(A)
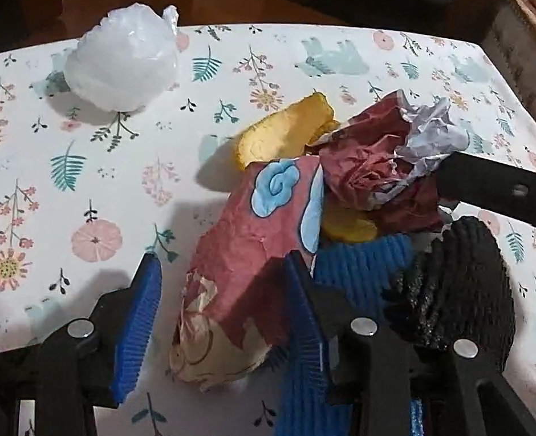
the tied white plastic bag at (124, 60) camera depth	14.6 centimetres
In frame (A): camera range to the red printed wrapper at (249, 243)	12.0 centimetres
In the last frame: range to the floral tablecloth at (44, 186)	14.6 centimetres
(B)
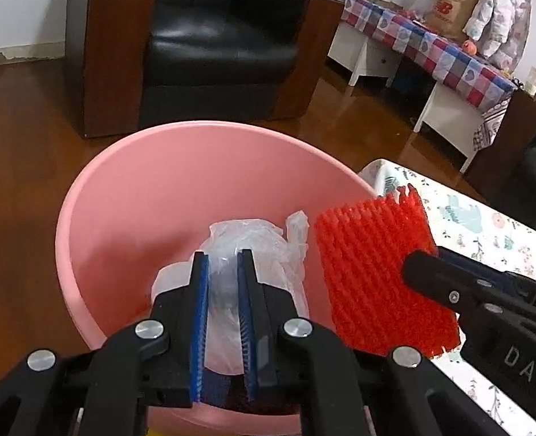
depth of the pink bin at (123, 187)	22.2 centimetres
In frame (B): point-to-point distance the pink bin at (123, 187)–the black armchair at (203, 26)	101.1 centimetres
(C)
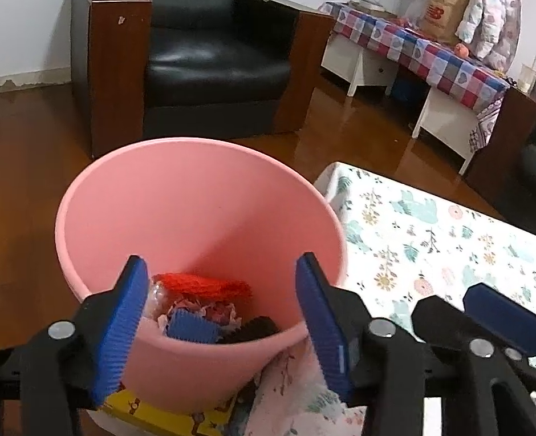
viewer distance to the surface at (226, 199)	36.0 centimetres
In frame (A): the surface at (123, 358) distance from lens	7.2 centimetres
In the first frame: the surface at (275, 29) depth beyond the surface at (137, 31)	9.4 centimetres
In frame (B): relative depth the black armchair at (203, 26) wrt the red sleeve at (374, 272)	85.1 centimetres
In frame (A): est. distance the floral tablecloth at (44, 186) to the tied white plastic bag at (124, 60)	7.4 centimetres
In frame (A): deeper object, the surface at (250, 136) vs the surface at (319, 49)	the surface at (319, 49)
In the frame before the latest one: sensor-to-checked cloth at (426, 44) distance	152.5 centimetres
